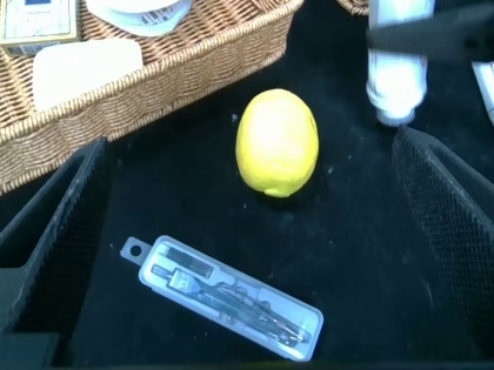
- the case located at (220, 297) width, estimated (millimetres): 36
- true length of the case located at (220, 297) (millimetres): 126
